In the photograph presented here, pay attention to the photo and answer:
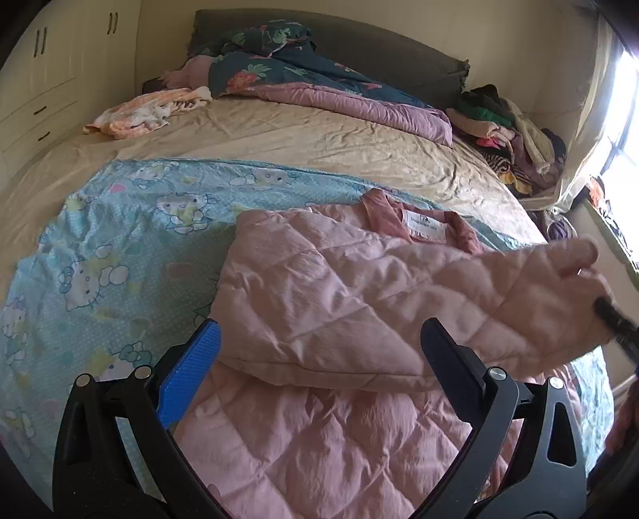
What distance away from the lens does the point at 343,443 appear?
0.152m

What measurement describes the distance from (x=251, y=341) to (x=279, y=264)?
68 millimetres

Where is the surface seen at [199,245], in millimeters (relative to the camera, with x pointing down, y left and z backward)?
(-11, 157, -296)

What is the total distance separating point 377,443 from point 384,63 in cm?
198.2

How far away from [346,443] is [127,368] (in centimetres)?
21.2

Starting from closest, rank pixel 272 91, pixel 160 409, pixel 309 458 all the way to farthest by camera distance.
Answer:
pixel 160 409
pixel 309 458
pixel 272 91

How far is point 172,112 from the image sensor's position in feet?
2.208

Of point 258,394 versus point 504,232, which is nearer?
point 258,394

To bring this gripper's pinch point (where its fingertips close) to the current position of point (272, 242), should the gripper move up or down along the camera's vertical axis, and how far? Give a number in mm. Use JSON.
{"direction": "up", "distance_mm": 45}

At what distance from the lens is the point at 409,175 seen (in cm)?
61.8

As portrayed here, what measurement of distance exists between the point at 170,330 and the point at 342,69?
135.7 centimetres

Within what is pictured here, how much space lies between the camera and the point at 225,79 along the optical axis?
859mm

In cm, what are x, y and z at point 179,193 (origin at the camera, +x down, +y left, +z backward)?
(-10.2, 23.4, -35.7)

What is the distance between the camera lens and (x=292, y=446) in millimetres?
143

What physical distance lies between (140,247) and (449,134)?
1.320m

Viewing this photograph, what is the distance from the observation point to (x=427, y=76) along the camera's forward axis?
136.6cm

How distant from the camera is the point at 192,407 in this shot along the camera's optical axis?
0.146 metres

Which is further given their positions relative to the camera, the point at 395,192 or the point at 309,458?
the point at 395,192

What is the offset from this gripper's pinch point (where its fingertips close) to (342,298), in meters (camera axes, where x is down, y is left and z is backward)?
(-0.001, -0.018, -0.053)

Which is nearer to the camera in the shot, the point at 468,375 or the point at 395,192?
the point at 468,375

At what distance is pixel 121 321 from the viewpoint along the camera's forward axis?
19.8cm

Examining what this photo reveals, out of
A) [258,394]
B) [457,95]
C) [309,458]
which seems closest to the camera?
[309,458]

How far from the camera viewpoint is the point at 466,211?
55.8cm

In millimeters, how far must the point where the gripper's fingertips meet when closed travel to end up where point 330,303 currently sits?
48

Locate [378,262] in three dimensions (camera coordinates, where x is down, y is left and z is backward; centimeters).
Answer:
(0.8, -5.6, -22.5)

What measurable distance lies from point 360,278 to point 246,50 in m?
1.358

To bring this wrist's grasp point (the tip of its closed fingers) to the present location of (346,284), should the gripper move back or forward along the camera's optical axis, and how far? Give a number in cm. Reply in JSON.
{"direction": "forward", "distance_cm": 6.4}
